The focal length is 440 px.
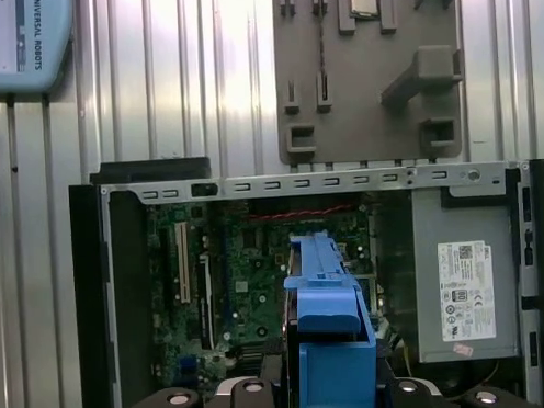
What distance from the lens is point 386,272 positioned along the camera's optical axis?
44.3 cm

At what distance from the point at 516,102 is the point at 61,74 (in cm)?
52.6

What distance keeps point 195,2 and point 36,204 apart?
294mm

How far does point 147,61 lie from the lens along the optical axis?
19.67 inches

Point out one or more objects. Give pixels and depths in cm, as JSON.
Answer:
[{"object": "motherboard", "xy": [233, 274], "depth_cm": 48.4}, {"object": "pale grey-blue handheld control pendant", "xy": [1, 10], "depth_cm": 47.0}]

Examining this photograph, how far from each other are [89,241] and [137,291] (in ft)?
0.362

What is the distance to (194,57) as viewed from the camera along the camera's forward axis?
49.7 cm

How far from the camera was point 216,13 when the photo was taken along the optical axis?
495 millimetres

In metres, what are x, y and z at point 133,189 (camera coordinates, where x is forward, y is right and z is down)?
(0.326, -0.102, -0.011)

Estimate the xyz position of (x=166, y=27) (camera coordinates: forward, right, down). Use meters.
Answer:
(0.497, -0.121, -0.202)

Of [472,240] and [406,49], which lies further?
[406,49]

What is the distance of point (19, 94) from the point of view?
505mm

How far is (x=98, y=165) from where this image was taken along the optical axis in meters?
0.505

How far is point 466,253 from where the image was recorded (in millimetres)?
335

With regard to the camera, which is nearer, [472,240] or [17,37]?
[472,240]

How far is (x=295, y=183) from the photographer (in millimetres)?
322

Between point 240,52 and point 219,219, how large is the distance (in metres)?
0.193

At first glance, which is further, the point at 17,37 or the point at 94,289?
the point at 17,37
